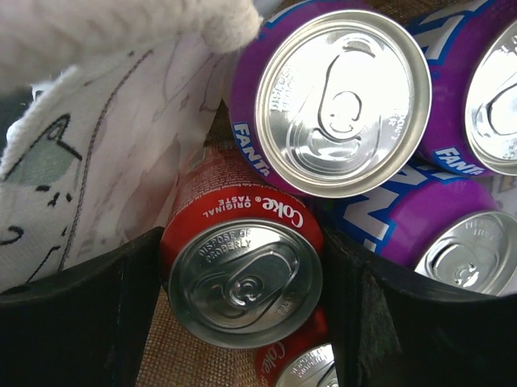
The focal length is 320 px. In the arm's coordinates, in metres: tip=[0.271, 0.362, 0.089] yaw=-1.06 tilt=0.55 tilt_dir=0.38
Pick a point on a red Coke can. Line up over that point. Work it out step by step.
Red Coke can: at (242, 278)
Where the gripper would land: (241, 232)
Error right in the picture ≈ -0.002 m
Error up in the picture ≈ 0.003 m
Picture right, in the arm's axes = (cos(yaw), sin(yaw)) = (cos(-1.06), sin(-1.06)) = (0.489, -0.872)
Picture up, in the arm's axes = (-sin(yaw), cos(yaw)) = (0.872, 0.489)
Move = error right * picture right + error up * picture up = -0.002 * (0.489, -0.872) + 0.003 * (0.872, 0.489) = (0.002, 0.003) m
New position = tip + move = (0.271, 0.362) + (0.002, 0.003) = (0.273, 0.365) m
Length of the move = sqrt(0.002^2 + 0.003^2) = 0.004 m
Lined up to begin with (within 0.02 m)? 0.004 < 0.02, so yes
